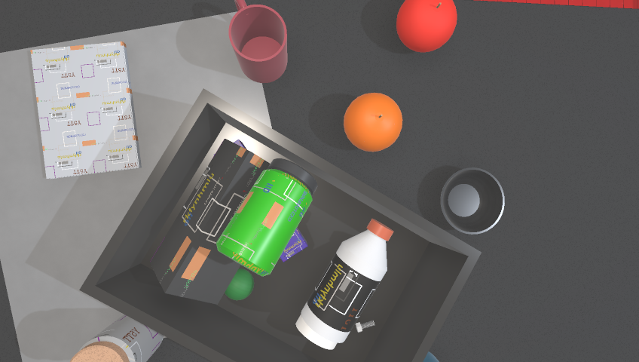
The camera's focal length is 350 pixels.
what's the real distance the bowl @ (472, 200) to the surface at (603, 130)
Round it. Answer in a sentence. The surface at (603, 130) lies at a distance from the bowl @ (472, 200) of about 25cm.
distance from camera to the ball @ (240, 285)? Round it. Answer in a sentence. From where the picture was taken, the ball @ (240, 285) is about 47cm away.
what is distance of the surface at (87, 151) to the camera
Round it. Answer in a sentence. From the viewpoint of this photo, the surface at (87, 151) is 49cm away.
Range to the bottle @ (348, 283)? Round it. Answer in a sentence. The camera sees the bottle @ (348, 283) at a depth of 39cm.
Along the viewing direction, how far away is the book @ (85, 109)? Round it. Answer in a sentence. Along the camera's viewing axis, the book @ (85, 109) is 49cm out.
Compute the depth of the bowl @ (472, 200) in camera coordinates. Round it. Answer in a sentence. From the lens, the bowl @ (472, 200) is about 54cm away.
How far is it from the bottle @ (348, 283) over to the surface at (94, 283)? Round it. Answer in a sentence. Measured point to point, the bottle @ (348, 283) and the surface at (94, 283) are 28cm apart.
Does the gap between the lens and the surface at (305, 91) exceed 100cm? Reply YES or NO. NO
